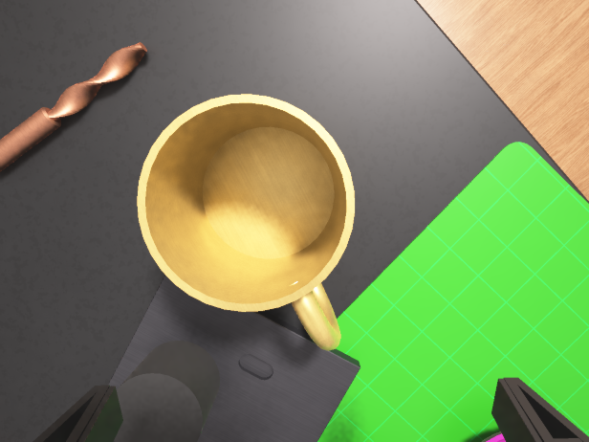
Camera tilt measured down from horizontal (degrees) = 83
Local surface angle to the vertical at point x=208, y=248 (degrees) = 0
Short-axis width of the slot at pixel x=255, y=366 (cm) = 1
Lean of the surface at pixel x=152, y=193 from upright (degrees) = 0
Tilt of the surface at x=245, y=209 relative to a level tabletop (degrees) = 0
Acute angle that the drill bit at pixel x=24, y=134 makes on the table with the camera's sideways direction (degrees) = 36
